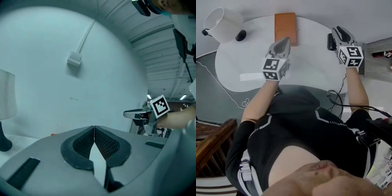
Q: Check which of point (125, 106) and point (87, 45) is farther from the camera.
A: Point (125, 106)
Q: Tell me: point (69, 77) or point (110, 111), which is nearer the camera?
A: Point (69, 77)
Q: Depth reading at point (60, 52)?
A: 29.4 cm
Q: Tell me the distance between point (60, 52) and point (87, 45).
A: 24.5 cm
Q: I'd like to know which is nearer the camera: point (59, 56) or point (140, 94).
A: Point (59, 56)
